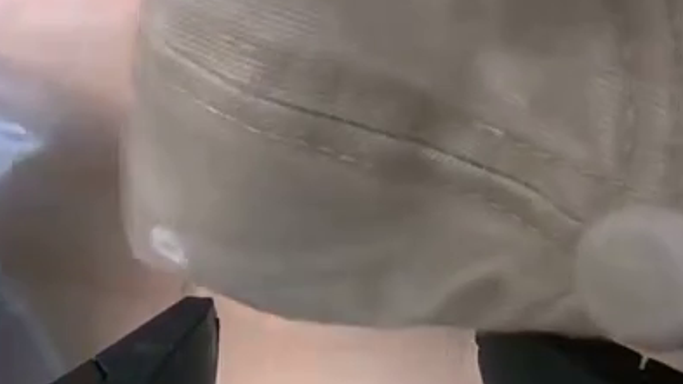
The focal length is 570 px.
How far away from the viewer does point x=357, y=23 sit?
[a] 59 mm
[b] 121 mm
b
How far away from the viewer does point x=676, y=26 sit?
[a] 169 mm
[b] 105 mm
b
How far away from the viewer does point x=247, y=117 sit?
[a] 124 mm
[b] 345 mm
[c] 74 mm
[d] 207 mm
a
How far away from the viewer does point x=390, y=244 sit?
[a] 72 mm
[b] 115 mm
b
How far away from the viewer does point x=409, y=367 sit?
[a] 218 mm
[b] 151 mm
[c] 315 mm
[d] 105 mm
b
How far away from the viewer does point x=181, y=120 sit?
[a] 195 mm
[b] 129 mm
b
